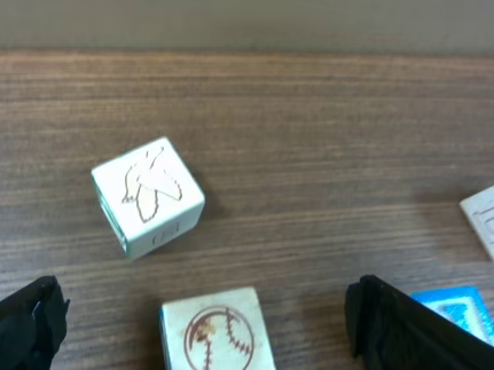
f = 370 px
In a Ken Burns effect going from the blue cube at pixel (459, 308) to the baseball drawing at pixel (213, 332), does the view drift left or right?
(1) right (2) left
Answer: (2)
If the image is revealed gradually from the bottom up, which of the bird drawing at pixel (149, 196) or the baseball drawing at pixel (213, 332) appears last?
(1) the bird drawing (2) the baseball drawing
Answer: (1)
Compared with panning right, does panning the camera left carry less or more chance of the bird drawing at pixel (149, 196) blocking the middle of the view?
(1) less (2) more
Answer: (2)
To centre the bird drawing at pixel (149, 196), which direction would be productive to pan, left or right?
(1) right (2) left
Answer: (2)
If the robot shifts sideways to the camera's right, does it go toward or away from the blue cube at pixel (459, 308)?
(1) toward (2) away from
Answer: (1)
